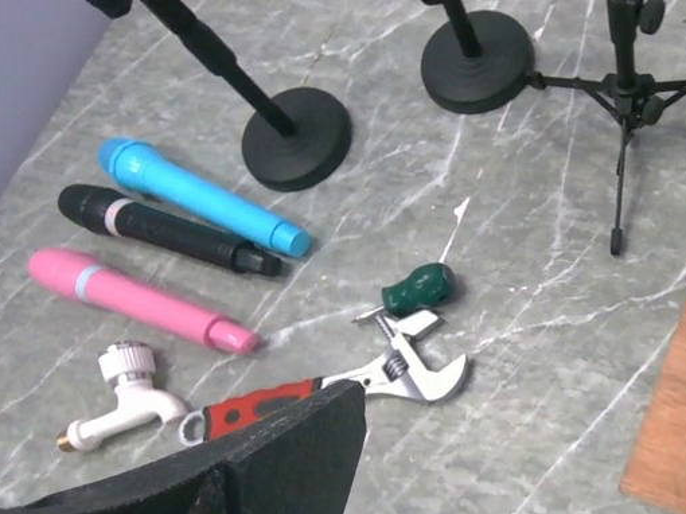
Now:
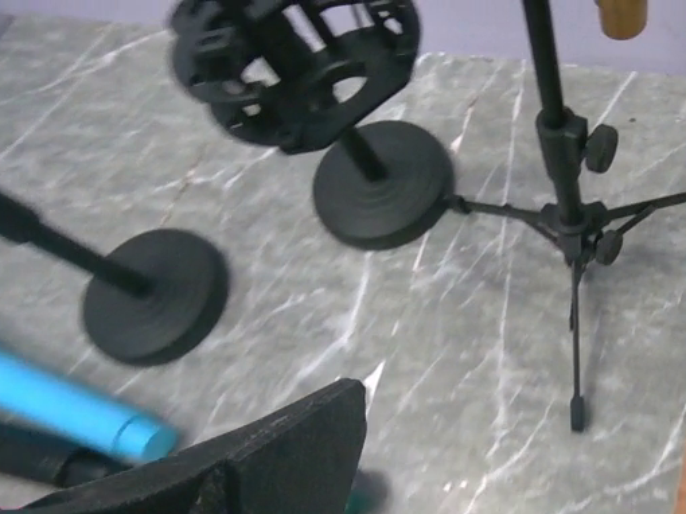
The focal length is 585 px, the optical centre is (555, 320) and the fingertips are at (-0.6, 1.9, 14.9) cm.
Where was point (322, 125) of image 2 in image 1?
out of view
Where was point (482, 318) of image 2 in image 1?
[548, 169]
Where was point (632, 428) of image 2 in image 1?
[658, 256]
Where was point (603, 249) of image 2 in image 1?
[648, 110]
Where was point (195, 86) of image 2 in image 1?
out of view
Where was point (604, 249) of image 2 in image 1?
[649, 110]
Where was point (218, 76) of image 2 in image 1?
out of view
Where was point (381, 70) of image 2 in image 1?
out of view
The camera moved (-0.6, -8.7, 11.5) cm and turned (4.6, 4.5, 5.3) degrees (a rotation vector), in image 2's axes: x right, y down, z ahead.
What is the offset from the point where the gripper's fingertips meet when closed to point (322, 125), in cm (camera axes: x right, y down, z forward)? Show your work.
In image 1: out of view, so can't triangulate
Depth ≈ 25.7 cm
Right of the camera = (x − centre x) × depth ÷ focal length = (322 − 555) × 25.7 ÷ 585 = -10.2 cm
Down from the camera = (y − centre y) × depth ÷ focal length = (125 − 320) × 25.7 ÷ 585 = -8.6 cm
Offset = (right, down, depth) − fingertips = (-10.2, -8.6, 25.7) − (-0.6, 1.9, 14.9) = (-9.6, -10.5, 10.8) cm
Between the fingers? no
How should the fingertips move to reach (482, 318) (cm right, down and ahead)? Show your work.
In image 1: (548, 169)
Lens distortion: small
Corrected for the turn = (548, 169) rotated by (-4.6, -4.5, -5.3) degrees = (491, 221)
Shift in y = 221 − 318 = -97 px
Pixels from centre = 221 − 320 = -99 px
Depth = (focal length × move down − pixels from centre × move ahead) ÷ shift = (585 × (-8.7) − (-99) × 11.5) ÷ (-97) = (-5089.5 − (-1138.5)) ÷ (-97) = -3951 ÷ (-97) = 40.7 cm
Right of the camera = (x − centre x) × depth ÷ focal length = (482 − 555) × 40.7 ÷ 585 = -5.1 cm
Down from the camera = (y − centre y) × depth ÷ focal length = (318 − 320) × 40.7 ÷ 585 = -0.1 cm
Offset = (right, down, depth) − fingertips = (-5.1, -0.1, 40.7) − (-0.6, 1.9, 14.9) = (-4.5, -2.0, 25.8) cm
Between the fingers? no
